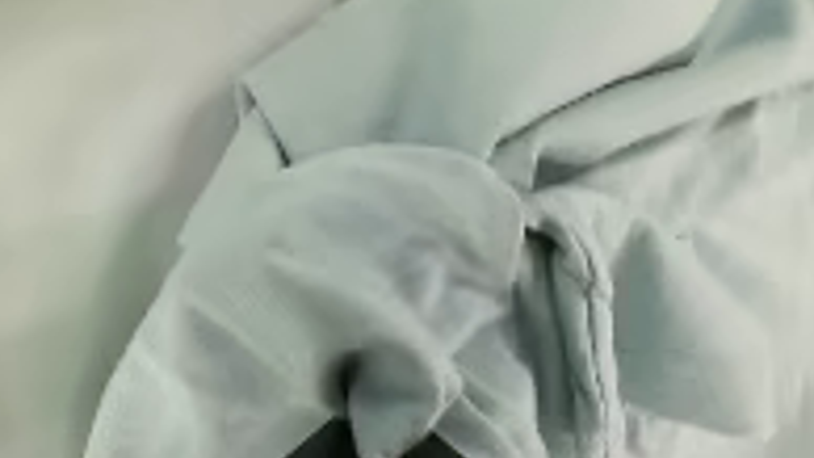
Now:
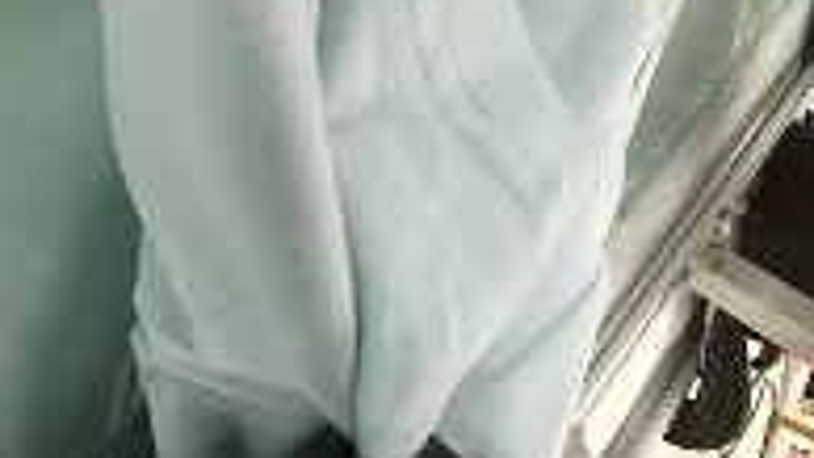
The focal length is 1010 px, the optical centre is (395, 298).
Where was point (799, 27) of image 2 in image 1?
out of view
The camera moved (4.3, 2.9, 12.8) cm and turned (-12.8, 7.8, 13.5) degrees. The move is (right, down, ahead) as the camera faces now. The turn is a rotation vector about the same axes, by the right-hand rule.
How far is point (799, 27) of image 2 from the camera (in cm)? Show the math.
Match in image 1: out of view, so can't triangulate
Estimated depth ≈ 60.9 cm
